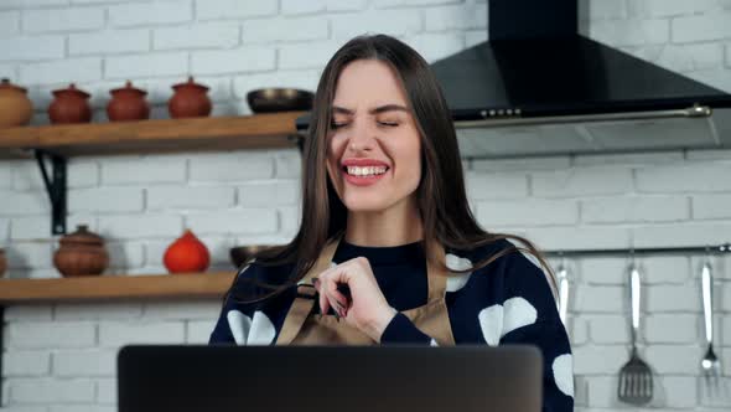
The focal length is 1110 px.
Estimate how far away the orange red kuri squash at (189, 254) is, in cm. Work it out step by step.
Endpoints: (162, 256), (210, 256)
Actual span ~ 13.4 cm
Span in the image = 210 - 162 = 48 px
Distance = focal length * actual span / span in the image = 1110 * 13.4 / 48 = 309.9 cm
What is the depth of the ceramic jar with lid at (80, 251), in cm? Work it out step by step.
Endpoints: (52, 255), (108, 255)
Actual span ~ 16.1 cm
Span in the image = 108 - 52 = 56 px
Distance = focal length * actual span / span in the image = 1110 * 16.1 / 56 = 319.1 cm
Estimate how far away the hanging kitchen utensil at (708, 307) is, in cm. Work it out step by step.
Endpoints: (709, 263), (709, 377)
Actual span ~ 30.2 cm
Span in the image = 377 - 263 = 114 px
Distance = focal length * actual span / span in the image = 1110 * 30.2 / 114 = 294.1 cm
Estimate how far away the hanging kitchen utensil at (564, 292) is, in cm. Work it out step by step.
Endpoints: (563, 264), (566, 326)
Actual span ~ 17.1 cm
Span in the image = sqrt((566 - 563)**2 + (326 - 264)**2) = 62 px
Distance = focal length * actual span / span in the image = 1110 * 17.1 / 62 = 306.1 cm
